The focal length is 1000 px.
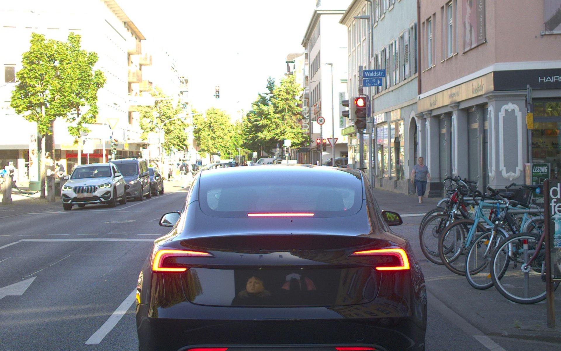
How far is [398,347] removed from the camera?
18.8ft

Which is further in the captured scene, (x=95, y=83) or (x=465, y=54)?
(x=95, y=83)

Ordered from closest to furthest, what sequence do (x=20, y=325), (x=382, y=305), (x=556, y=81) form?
(x=382, y=305) < (x=20, y=325) < (x=556, y=81)

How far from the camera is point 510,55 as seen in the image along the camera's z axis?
27.2 metres

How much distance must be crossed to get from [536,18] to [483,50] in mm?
3006

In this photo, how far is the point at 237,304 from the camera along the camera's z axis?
5713 mm

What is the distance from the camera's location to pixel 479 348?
804 cm

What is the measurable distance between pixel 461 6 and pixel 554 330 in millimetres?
25385

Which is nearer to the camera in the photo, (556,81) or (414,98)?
(556,81)

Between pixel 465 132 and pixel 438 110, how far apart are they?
4.78m

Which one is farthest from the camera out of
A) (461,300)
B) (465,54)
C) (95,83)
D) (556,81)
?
(95,83)

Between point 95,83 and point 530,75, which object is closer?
point 530,75

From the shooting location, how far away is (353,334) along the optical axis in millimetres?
5684

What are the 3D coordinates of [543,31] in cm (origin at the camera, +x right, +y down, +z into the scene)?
(711, -374, 2690)

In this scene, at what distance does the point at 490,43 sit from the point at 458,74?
4.98m

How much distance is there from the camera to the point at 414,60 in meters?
42.5

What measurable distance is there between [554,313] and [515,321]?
26.3 inches

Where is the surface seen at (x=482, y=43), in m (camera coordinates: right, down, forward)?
(6.05, -3.77, 29.64)

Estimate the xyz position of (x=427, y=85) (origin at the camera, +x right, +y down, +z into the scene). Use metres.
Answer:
(5.95, -3.43, 40.15)

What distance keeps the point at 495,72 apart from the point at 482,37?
2153 millimetres

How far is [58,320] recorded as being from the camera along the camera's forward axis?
9.54 metres

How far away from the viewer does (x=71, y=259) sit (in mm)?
15310

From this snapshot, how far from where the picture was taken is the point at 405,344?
574 centimetres
